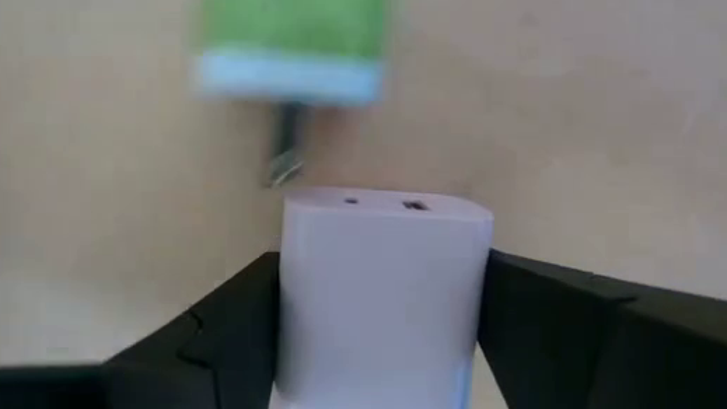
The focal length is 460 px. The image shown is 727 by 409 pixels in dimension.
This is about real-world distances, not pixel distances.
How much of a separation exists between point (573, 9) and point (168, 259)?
0.385 ft

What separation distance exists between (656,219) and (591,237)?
0.72 inches

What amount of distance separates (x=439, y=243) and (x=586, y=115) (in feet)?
0.199

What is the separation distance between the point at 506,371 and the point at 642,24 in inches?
3.55

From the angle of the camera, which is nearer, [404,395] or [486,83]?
[404,395]

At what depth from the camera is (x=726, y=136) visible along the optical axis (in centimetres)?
12.4

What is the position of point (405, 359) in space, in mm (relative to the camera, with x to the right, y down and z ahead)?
(8, 29, 88)

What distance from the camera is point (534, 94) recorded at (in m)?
0.115

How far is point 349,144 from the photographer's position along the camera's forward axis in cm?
11.2

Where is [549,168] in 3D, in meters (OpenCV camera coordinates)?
(0.048, -0.009, 0.120)

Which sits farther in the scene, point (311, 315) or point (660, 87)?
point (660, 87)

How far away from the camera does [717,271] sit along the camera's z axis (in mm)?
133

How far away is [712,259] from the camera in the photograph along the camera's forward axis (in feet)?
0.433

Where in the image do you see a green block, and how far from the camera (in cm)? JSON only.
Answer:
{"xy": [297, 14], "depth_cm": 7.4}

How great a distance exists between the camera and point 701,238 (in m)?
0.130

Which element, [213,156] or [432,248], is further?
[213,156]

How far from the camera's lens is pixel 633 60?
0.116 metres

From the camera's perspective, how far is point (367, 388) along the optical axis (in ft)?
0.288

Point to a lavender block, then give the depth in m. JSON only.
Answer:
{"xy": [380, 296], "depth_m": 0.086}
